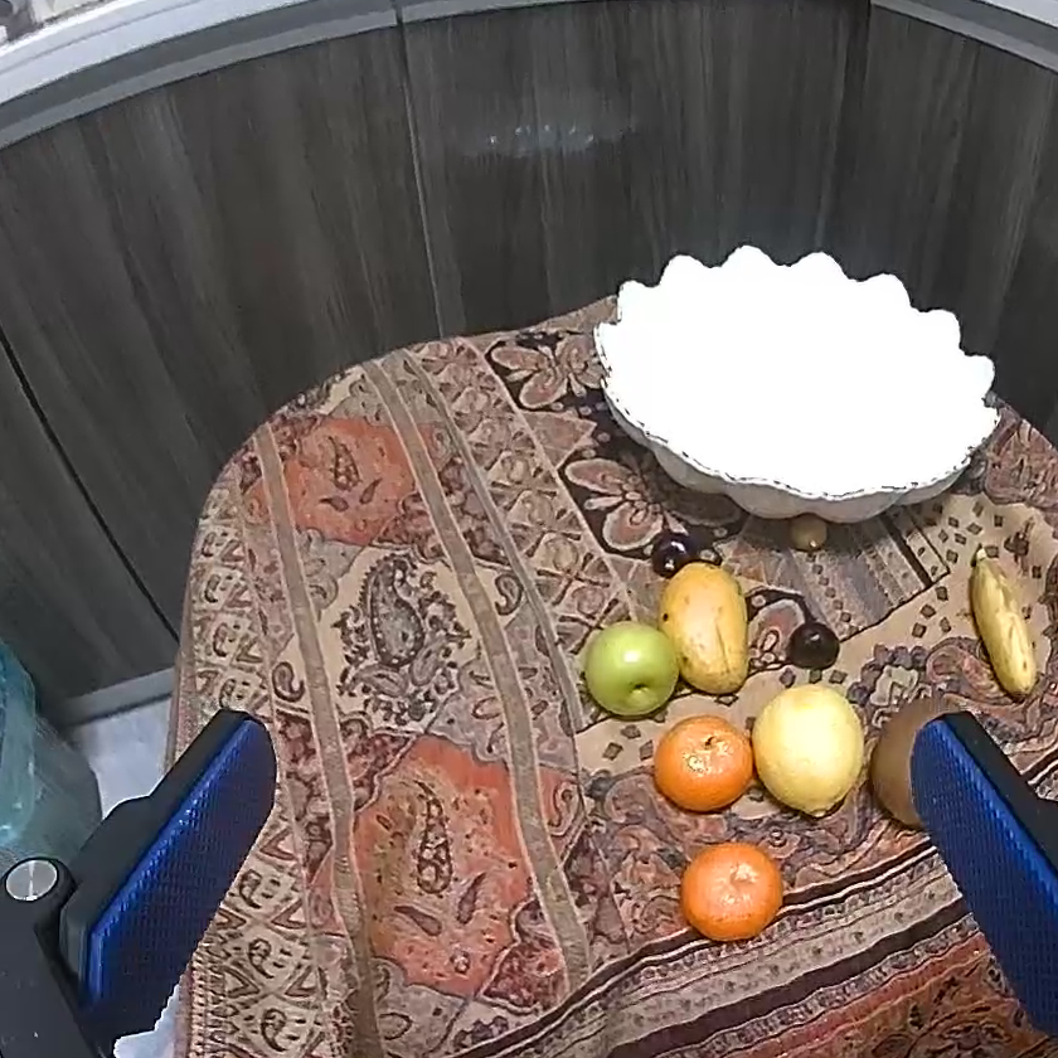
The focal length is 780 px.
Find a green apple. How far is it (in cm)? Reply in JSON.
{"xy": [634, 661], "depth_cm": 37.8}
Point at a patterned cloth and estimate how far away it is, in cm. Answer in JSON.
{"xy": [465, 1042], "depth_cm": 27.3}
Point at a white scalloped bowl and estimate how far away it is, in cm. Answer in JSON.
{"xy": [773, 388], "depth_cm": 57.7}
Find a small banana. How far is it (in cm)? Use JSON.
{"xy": [996, 610], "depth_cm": 40.3}
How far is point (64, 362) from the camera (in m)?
0.564
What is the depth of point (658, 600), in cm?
44.9
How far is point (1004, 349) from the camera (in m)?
0.626
